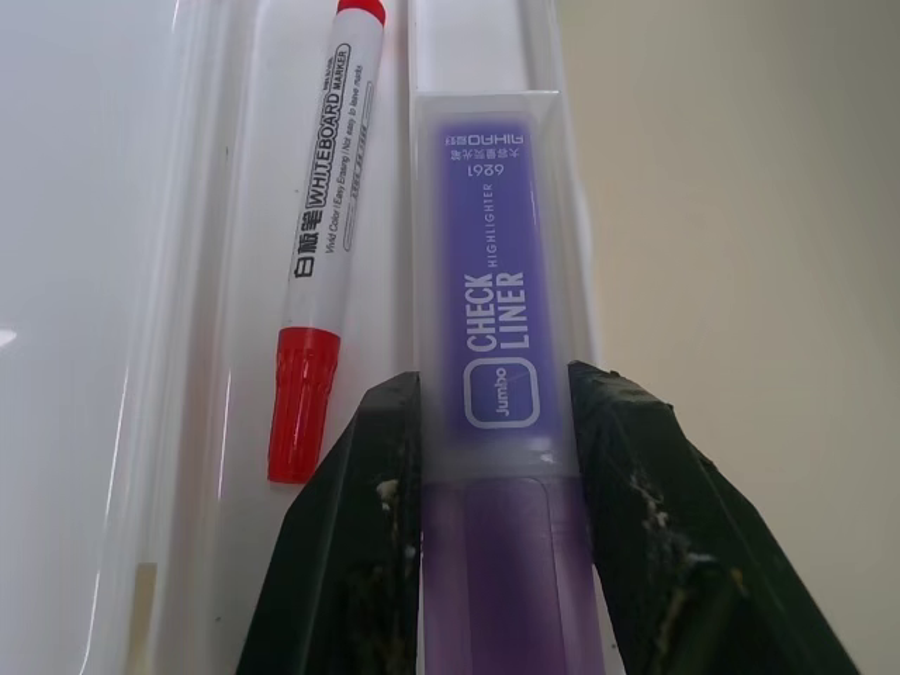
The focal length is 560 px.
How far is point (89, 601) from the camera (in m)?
0.094
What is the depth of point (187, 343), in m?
0.117
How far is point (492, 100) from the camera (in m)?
0.105
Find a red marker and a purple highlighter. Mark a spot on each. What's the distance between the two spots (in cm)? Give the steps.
Red marker: at (324, 242), depth ≈ 12.7 cm
Purple highlighter: at (511, 608), depth ≈ 8.0 cm
Offset across the image ≈ 7.2 cm
Depth offset = 12.7 - 8.0 = 4.7 cm
Total distance = √(offset across the image² + depth offset²) = √(7.2² + 4.7²) = 8.6 cm
